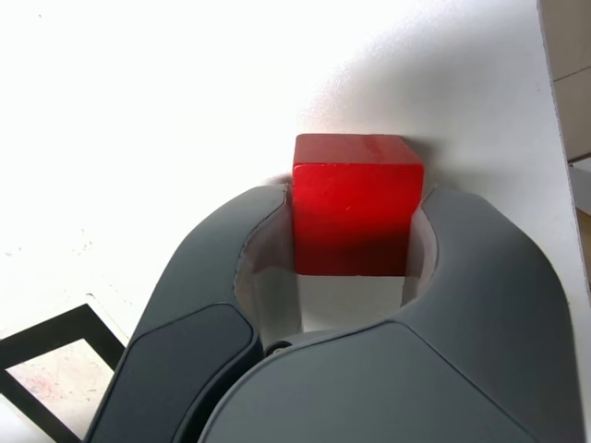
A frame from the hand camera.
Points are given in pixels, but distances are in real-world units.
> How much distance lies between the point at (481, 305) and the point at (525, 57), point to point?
about 109 mm
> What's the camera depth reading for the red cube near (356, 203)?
about 109 mm
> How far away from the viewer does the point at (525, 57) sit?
about 129 mm
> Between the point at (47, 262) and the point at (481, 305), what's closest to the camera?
the point at (481, 305)
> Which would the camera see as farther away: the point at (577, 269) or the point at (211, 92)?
the point at (577, 269)
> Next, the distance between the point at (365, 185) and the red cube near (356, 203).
about 6 mm
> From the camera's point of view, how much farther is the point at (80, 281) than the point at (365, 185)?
about 75 mm
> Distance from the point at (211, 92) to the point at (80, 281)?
about 119 mm
